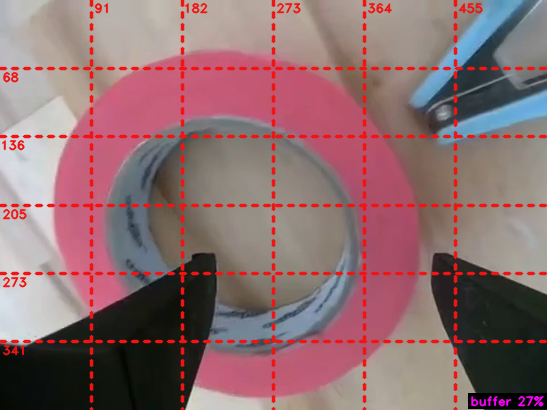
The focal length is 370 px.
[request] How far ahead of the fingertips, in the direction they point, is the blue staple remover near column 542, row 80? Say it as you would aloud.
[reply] One centimetre.
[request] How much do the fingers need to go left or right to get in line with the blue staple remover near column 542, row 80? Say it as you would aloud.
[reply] Right by six centimetres.
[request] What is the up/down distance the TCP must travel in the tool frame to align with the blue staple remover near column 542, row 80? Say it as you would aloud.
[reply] Up by five centimetres.
